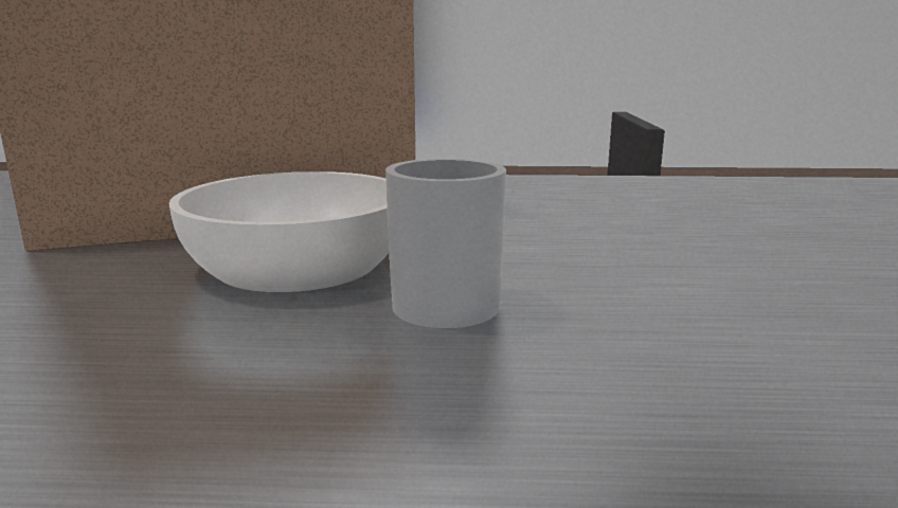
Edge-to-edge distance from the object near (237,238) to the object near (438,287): 1.4 centimeters
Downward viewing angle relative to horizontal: 18 deg
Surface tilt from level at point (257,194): 80 deg
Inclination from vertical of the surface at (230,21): 0 deg
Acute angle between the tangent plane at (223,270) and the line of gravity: 32 deg
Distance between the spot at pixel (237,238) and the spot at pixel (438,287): 8.8 centimeters
